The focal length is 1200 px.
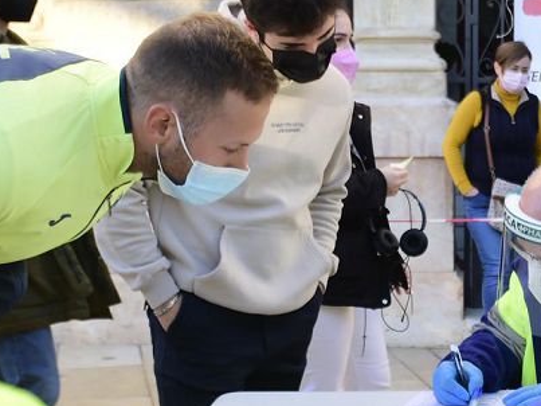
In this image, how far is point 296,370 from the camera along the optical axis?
3.14 metres

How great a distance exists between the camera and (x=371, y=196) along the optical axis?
3665 millimetres

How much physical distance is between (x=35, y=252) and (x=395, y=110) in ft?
13.2

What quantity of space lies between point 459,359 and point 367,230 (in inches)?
40.3

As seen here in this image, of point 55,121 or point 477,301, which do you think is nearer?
point 55,121

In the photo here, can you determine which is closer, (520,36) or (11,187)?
(11,187)

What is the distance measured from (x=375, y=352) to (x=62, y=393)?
7.04 ft

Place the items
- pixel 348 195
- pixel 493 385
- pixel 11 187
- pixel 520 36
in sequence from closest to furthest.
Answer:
1. pixel 11 187
2. pixel 493 385
3. pixel 348 195
4. pixel 520 36

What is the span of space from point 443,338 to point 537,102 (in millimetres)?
1317

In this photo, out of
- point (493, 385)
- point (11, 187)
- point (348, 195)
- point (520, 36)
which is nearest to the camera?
point (11, 187)

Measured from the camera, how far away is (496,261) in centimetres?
571

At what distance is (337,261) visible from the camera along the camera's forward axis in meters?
3.27

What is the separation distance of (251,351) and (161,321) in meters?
0.23

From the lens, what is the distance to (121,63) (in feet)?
20.0

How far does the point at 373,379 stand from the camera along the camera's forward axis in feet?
12.4

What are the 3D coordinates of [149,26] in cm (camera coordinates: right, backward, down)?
(-59, -614, -88)

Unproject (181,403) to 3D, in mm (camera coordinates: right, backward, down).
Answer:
(-220, -3029, 503)

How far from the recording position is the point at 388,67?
616cm

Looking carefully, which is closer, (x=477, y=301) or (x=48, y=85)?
(x=48, y=85)

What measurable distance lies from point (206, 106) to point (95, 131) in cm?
23

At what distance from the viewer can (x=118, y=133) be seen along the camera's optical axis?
225cm

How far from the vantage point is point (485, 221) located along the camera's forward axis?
5.68 m

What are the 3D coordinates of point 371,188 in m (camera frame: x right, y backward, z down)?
(0.31, -3.66, -0.04)
